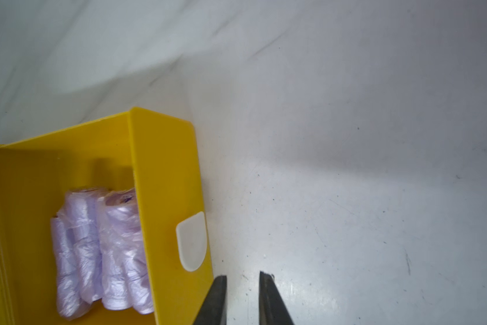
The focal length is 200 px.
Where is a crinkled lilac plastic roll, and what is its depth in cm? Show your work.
Position in the image: (81, 203)
Edges: (82, 298), (86, 189)
Apparent span = √((86 − 82)² + (298 − 189)²) = 109 px
True span ≈ 10.2 cm
Depth = focal length × true span / apparent span = 200 × 10.2 / 109 = 18.7 cm
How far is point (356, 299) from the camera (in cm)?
14.6
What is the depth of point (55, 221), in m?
0.207
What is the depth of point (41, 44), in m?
0.248
